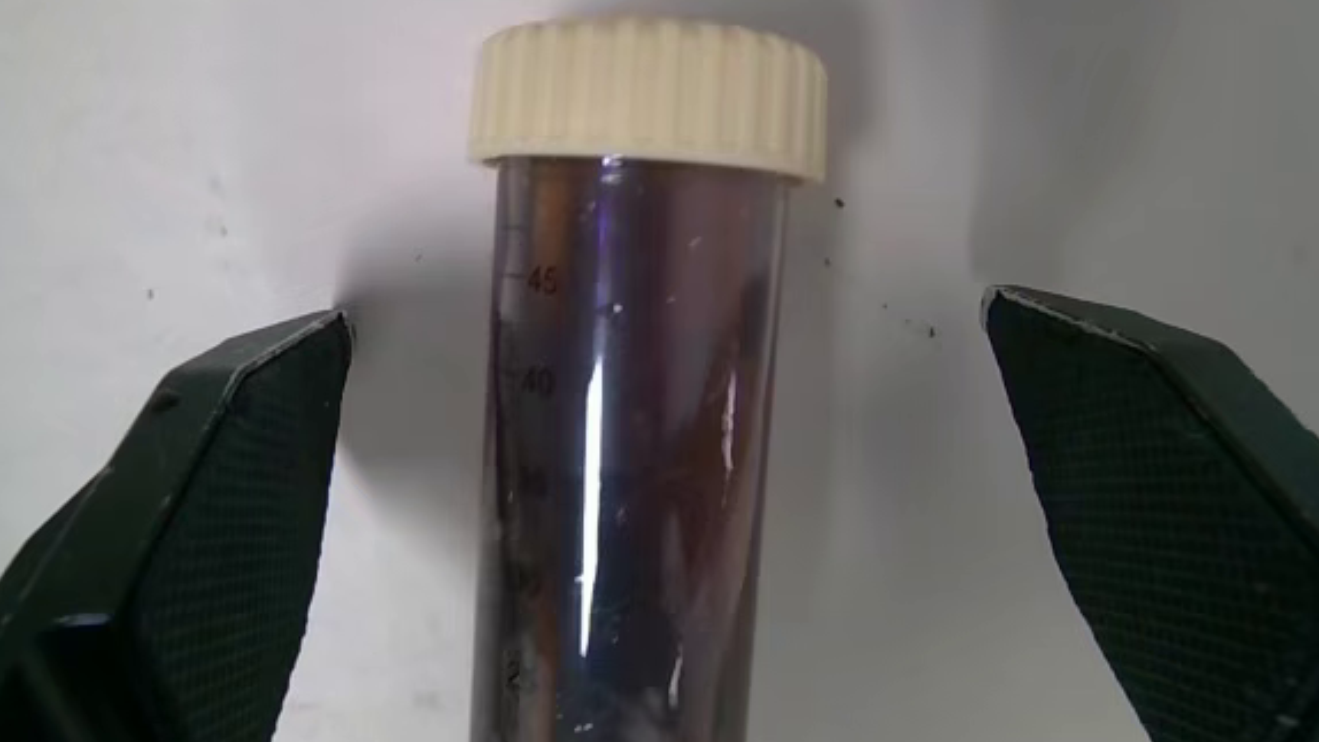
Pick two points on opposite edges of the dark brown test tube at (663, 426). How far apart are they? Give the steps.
True span ≈ 2.5 cm
Endpoints: (486, 425), (768, 427)
Span in the image = √((768 − 486)² + (427 − 425)²) = 282 px
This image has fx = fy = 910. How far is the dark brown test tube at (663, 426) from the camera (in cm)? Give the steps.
Depth = focal length × true span / span in the image = 910 × 2.5 / 282 = 8.1 cm
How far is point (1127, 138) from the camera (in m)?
0.103
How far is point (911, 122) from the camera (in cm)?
10.1
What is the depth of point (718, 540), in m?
0.078
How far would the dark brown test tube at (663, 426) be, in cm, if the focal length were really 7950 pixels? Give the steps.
Depth = focal length × true span / span in the image = 7950 × 2.5 / 282 = 70.5 cm
